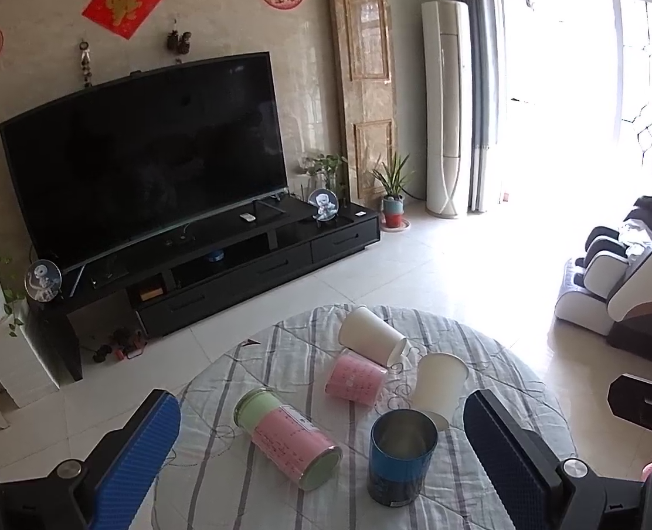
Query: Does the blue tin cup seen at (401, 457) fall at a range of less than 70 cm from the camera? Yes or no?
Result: Yes.
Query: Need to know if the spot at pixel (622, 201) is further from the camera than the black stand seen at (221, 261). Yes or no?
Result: Yes.
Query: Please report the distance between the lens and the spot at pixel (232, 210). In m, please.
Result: 2.070
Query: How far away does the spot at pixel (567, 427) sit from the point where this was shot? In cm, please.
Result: 39.7
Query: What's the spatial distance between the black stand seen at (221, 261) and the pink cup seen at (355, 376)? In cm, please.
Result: 155.6
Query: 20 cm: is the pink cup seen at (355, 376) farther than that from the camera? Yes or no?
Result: Yes.
